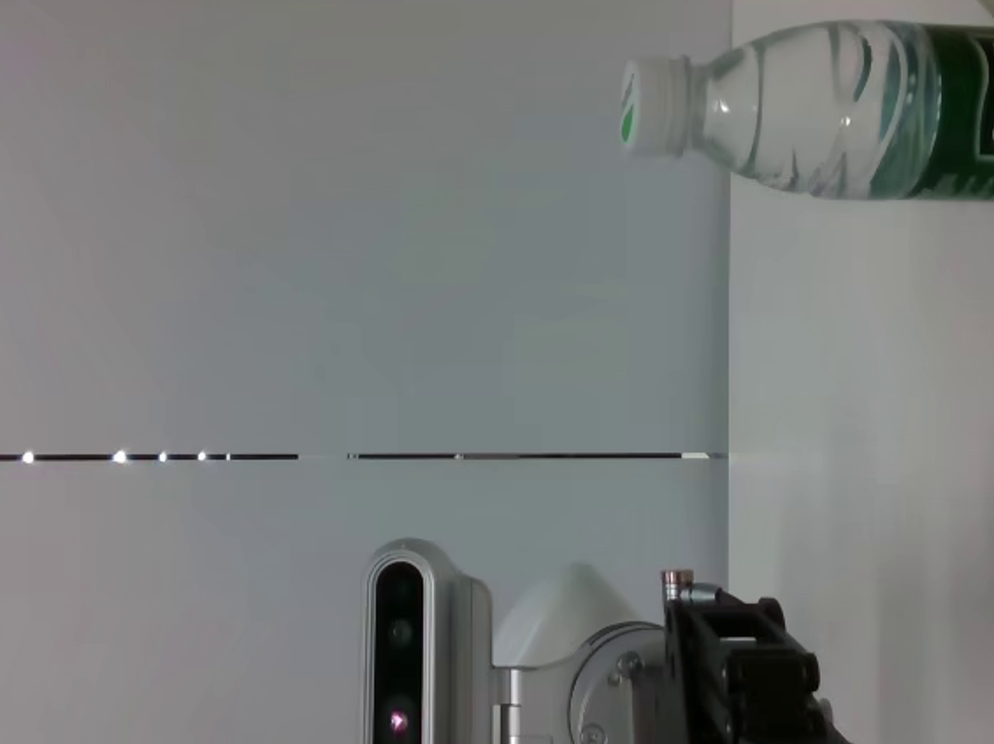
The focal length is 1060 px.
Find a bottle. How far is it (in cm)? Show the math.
Position in the image: (840, 109)
Opposite edges: (848, 197), (851, 21)
Span in pixels = √((851 − 848)² + (197 − 21)²) = 176 px
Actual span ≈ 5.7 cm
Distance = focal length × actual span ÷ span in pixels = 1060 × 5.7 ÷ 176 = 34.3 cm
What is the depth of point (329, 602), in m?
0.848
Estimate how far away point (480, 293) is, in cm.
84.8
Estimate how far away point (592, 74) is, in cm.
84.9
